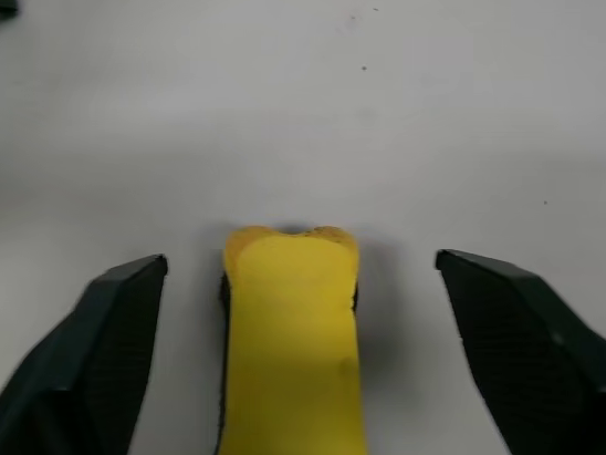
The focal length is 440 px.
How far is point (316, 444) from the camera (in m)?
0.090
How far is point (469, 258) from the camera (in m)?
0.091
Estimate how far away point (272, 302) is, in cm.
10.5
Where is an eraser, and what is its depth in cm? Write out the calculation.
Location: (291, 343)
Edge pixels: (225, 361), (358, 361)
Span in the image = 358 - 225 = 133 px
Physical span: about 3.2 cm
Depth = focal length * physical span / span in the image = 440 * 3.2 / 133 = 10.6 cm
